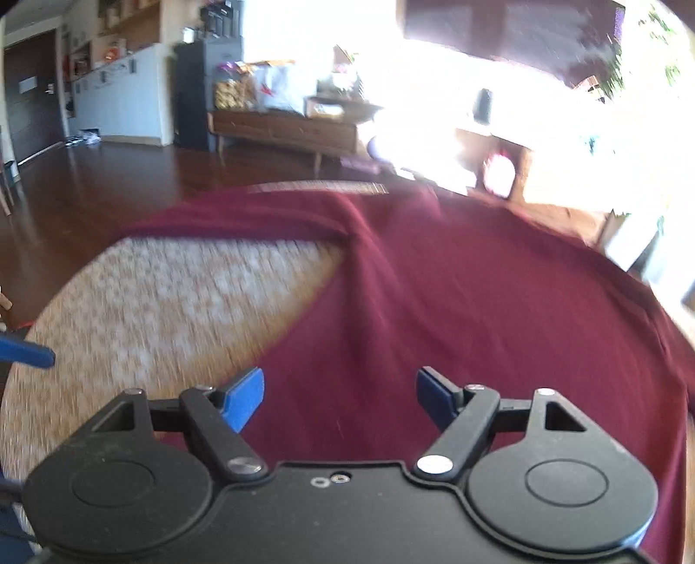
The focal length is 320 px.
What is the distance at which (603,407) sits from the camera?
193 millimetres

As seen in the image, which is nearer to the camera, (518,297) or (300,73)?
(518,297)

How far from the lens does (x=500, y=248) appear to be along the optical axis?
0.35m

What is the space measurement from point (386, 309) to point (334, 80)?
184.7 centimetres

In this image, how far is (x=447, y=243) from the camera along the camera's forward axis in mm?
346

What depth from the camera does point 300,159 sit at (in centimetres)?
201.0

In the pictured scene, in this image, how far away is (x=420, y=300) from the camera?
0.885 ft

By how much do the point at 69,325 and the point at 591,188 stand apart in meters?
1.75

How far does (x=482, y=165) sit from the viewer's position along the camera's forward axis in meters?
1.56

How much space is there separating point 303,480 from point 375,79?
6.266ft

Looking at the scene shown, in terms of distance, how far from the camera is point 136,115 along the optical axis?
2.29 m

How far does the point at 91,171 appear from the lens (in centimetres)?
200.9

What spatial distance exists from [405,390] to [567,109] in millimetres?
1793

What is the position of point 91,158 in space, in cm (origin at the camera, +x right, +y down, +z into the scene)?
(-259.3, -144.4, 232.4)

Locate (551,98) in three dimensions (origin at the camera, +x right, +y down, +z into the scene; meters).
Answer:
(1.072, -1.031, 1.167)

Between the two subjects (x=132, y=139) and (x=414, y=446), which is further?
(x=132, y=139)

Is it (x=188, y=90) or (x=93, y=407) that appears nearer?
(x=93, y=407)

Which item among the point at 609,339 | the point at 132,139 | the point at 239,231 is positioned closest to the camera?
the point at 609,339

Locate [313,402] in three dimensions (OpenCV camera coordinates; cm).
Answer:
(-1.9, 6.6, 19.6)

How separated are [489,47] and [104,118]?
389.6 cm

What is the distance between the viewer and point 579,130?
118.4 centimetres

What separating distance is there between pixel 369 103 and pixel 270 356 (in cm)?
166.2

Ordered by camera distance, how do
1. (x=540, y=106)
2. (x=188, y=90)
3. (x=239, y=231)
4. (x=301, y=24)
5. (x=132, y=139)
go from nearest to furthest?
(x=239, y=231) < (x=540, y=106) < (x=301, y=24) < (x=188, y=90) < (x=132, y=139)
